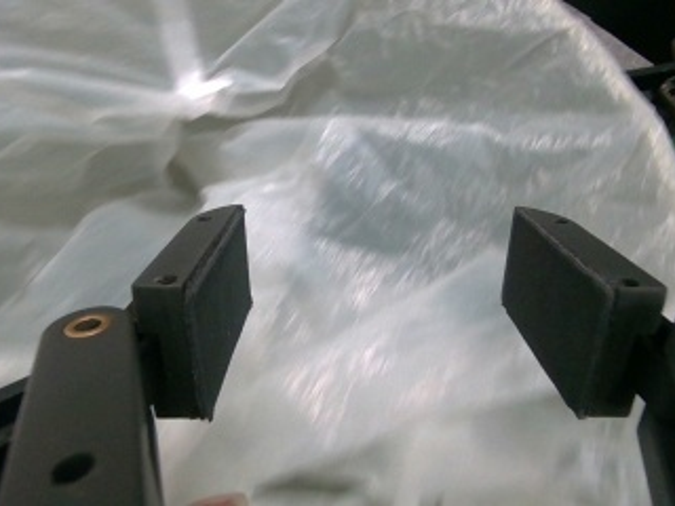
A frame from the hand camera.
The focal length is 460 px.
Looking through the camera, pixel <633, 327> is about 7.5 cm away.
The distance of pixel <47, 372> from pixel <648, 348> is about 9.2 cm.
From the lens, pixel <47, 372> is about 6.4 cm away.
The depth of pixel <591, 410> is 8.2 cm.
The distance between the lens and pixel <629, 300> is 7.3 cm.
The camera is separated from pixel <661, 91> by 25.4 cm.
